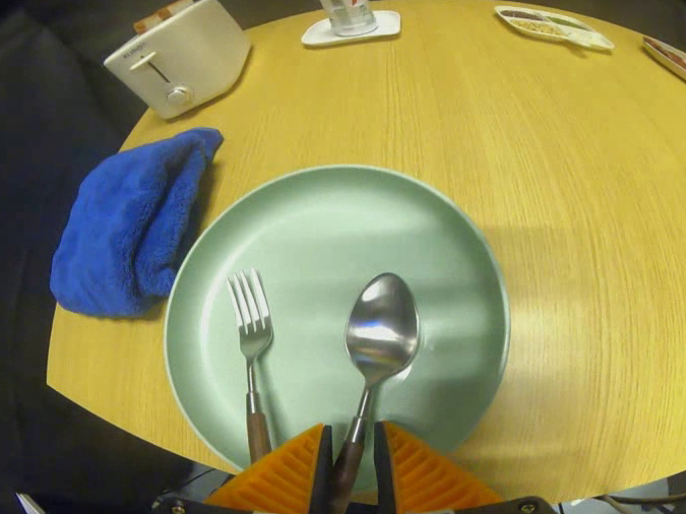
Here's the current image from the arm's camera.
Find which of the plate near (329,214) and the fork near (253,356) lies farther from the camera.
the plate
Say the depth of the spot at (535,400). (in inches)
5.4 inches
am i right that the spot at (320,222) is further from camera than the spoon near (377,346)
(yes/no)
yes
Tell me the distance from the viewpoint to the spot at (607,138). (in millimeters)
195 millimeters
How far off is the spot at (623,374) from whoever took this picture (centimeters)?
12.6 centimeters
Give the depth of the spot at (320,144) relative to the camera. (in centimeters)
26.8 centimeters
